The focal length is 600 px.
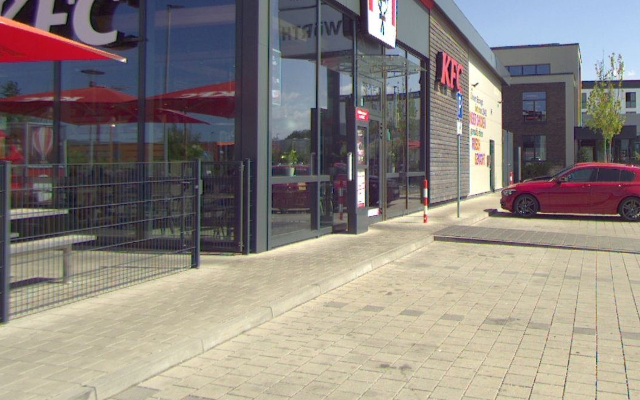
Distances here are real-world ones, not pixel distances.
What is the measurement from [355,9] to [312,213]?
4023 millimetres

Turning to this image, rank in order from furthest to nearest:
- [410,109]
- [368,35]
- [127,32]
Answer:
[410,109]
[368,35]
[127,32]

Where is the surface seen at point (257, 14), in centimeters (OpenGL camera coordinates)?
(-89, 257, -860)

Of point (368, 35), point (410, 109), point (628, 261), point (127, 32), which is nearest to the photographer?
point (628, 261)

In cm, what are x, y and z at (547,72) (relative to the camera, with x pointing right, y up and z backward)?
(1528, 821, -3788)

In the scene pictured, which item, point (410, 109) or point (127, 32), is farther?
point (410, 109)

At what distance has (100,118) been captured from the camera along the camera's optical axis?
56.9 feet

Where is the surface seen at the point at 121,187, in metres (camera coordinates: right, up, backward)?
(-5.70, 0.39, -18.56)

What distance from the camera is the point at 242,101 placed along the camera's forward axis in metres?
8.67

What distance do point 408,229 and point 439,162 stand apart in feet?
24.4

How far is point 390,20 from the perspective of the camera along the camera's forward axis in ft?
42.9

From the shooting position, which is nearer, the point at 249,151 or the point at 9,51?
the point at 9,51

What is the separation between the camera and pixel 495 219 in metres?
13.7

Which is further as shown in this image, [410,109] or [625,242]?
[410,109]

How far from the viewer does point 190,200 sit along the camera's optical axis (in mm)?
7639

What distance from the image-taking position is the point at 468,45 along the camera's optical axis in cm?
2194

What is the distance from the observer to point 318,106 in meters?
11.1

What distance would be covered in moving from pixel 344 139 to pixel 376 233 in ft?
5.96

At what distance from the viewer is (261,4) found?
28.0 feet

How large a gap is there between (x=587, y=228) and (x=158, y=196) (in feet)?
34.0

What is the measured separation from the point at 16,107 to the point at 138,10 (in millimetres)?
7434

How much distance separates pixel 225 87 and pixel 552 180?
874cm

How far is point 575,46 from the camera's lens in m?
40.2
